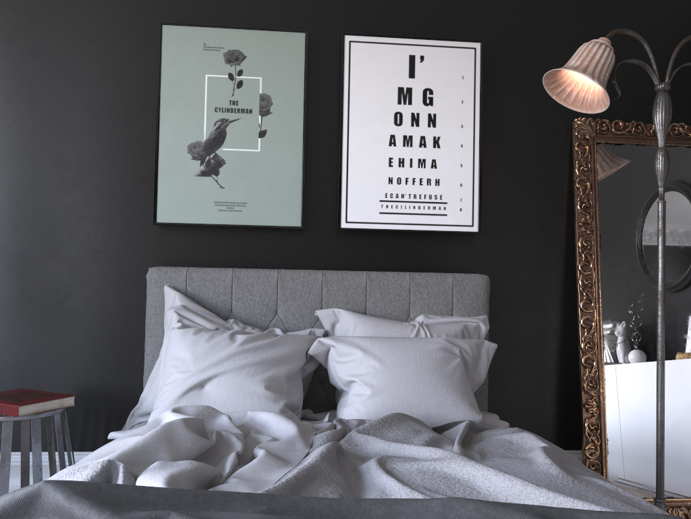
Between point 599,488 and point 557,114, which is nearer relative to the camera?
point 599,488

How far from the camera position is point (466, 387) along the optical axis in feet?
8.50

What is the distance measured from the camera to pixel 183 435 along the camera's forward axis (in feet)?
5.48

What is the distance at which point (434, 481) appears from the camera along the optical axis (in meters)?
1.59

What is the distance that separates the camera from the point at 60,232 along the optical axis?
10.3 ft

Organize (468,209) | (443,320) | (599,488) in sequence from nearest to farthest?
1. (599,488)
2. (443,320)
3. (468,209)

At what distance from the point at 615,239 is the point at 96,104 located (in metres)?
2.91

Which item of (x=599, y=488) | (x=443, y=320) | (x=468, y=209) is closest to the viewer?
(x=599, y=488)

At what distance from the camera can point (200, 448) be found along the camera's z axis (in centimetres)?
168

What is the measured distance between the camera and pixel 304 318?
10.1 feet

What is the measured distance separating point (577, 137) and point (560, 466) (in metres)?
2.15

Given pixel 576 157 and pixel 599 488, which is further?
pixel 576 157

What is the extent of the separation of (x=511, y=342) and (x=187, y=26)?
96.5 inches

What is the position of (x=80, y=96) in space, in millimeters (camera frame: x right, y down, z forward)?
(-1405, -928, 3173)

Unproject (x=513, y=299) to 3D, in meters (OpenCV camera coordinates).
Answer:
(0.94, 0.16, 3.35)

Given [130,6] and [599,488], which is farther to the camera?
[130,6]

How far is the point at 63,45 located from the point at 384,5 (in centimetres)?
175

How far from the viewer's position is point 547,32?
3.41 meters

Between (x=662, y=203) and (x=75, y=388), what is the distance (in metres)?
3.03

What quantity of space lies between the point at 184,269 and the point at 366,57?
1500mm

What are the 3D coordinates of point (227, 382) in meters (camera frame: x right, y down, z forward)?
(-0.48, 0.45, 2.45)

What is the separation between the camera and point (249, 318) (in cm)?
304

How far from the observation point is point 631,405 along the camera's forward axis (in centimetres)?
322
